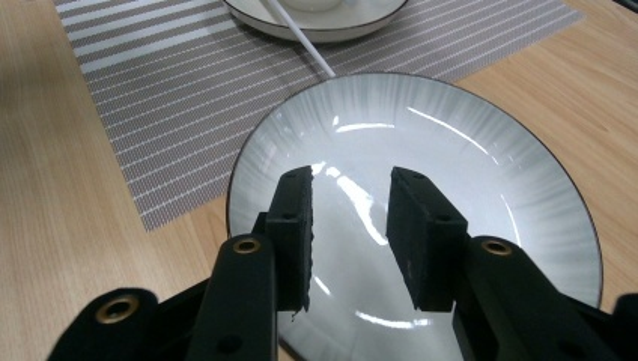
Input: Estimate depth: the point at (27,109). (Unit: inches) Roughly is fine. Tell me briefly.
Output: Maybe 9 inches.
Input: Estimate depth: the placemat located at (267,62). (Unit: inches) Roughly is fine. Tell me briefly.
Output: Maybe 10 inches.
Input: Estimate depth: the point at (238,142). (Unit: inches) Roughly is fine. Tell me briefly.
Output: Maybe 9 inches.
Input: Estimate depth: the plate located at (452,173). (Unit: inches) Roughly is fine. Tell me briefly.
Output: Maybe 8 inches.
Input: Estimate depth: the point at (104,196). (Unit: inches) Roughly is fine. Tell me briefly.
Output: Maybe 8 inches.
